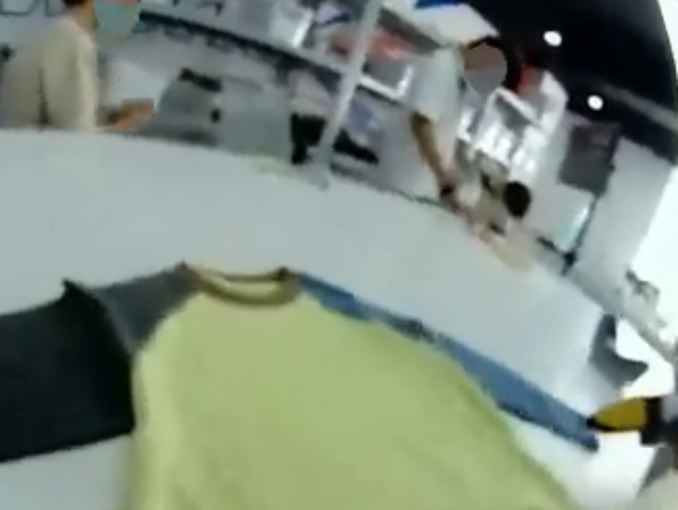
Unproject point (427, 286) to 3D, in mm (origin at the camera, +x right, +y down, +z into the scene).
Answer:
(147, 47, 726)

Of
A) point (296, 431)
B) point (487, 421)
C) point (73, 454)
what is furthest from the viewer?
point (487, 421)

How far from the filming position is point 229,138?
187.1 centimetres

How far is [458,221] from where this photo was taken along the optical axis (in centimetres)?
178.6

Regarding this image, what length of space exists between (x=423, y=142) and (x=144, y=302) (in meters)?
1.54

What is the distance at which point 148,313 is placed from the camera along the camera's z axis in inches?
13.08

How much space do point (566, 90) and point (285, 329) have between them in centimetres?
579.8

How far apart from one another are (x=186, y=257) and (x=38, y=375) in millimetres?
256

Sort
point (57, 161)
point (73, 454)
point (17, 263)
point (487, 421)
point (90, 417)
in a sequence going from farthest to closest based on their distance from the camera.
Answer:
point (57, 161), point (487, 421), point (17, 263), point (90, 417), point (73, 454)

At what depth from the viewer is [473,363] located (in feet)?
1.68

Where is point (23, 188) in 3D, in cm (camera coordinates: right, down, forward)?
(-41.4, -11.3, 48.9)

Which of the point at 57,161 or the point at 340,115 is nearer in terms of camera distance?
the point at 57,161

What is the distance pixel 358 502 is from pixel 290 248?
0.42 m

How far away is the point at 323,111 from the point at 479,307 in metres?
2.79

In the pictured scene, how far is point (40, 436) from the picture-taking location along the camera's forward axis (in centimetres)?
18.2

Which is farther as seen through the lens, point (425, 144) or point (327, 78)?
point (327, 78)

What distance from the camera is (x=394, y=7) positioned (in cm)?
257.5

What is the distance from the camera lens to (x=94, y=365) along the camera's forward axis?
251mm

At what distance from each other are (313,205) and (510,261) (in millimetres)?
788

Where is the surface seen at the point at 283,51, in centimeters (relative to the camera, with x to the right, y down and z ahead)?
(-25.1, -120.0, 238.9)

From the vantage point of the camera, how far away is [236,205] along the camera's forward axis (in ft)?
2.38

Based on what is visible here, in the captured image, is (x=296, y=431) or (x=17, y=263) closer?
(x=296, y=431)

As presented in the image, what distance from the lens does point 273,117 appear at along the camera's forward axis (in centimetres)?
207.7
